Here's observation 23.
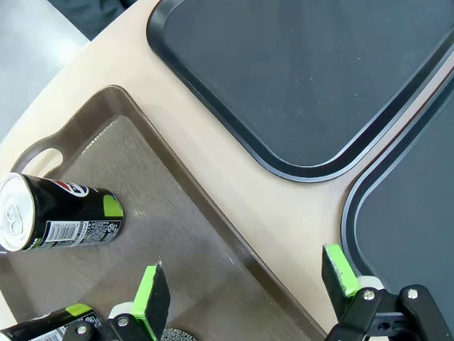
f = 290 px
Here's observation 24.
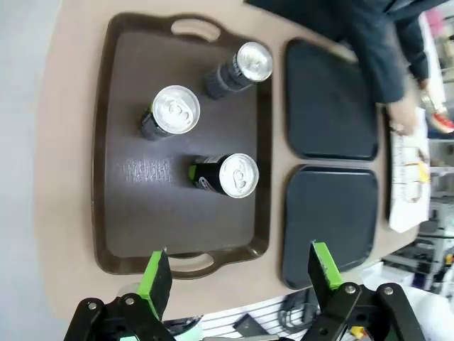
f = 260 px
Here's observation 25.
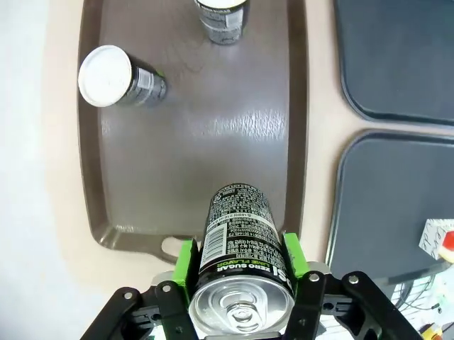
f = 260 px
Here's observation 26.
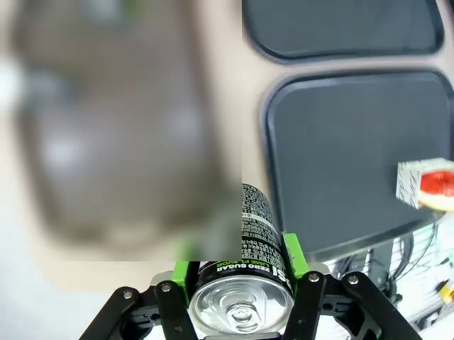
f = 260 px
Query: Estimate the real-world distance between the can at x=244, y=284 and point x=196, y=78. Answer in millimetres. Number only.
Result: 251
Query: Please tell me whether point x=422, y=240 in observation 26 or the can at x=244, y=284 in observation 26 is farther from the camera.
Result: point x=422, y=240 in observation 26
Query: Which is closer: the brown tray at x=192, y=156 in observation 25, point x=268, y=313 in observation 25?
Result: point x=268, y=313 in observation 25
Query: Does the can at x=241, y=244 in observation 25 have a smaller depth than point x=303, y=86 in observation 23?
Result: yes
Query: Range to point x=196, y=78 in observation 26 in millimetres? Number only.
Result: 285
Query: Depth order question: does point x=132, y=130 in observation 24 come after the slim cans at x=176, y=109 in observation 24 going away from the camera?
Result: yes
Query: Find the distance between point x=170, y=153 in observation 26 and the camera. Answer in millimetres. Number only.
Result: 309
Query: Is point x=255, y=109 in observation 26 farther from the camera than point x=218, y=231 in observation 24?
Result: no
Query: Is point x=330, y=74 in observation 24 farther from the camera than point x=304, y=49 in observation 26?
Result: yes
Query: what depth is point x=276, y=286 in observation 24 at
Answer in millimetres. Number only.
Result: 498
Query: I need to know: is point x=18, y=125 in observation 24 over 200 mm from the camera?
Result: yes
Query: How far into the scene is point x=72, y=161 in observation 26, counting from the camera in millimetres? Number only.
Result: 305
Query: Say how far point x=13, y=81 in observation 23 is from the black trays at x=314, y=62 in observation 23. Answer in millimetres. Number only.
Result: 1461
